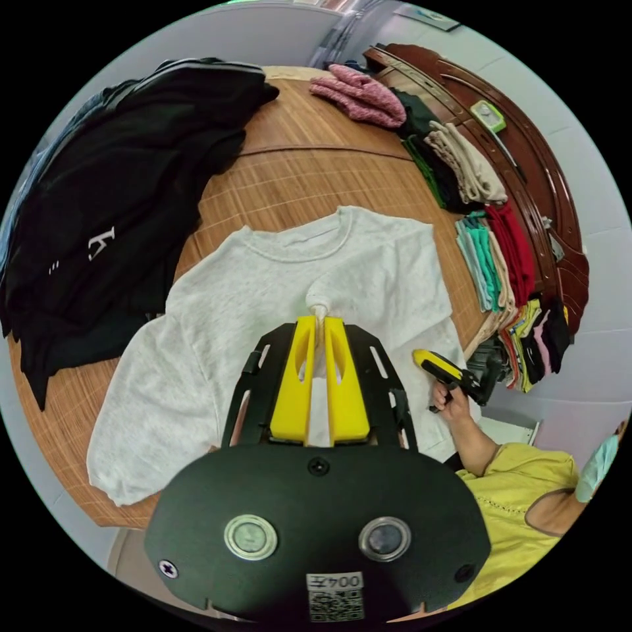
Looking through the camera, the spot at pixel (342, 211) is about 447 millimeters away.
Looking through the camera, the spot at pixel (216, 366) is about 342 millimeters away.
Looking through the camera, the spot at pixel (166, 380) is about 287 millimeters away.
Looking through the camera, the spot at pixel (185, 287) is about 312 millimeters away.
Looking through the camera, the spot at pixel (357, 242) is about 467 millimeters away.
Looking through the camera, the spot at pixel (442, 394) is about 454 millimeters away.
